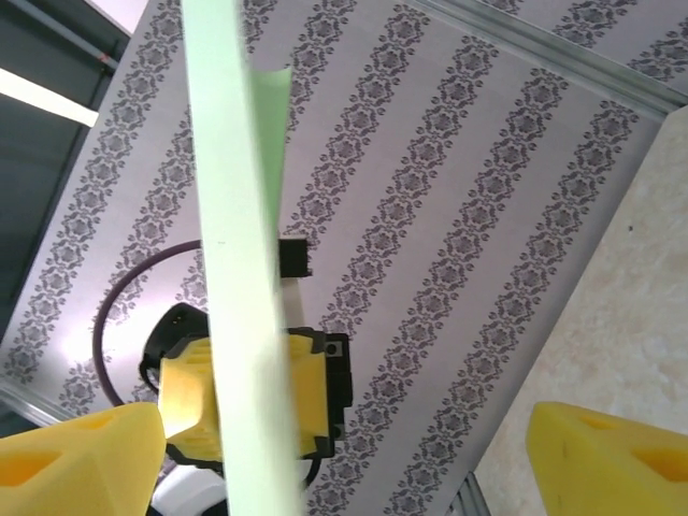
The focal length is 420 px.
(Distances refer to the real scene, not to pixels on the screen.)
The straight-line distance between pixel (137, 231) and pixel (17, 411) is 432 mm.
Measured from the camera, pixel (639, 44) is 648 mm away.
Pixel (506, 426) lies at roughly 710 mm from the camera.
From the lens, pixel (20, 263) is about 2992 mm away.
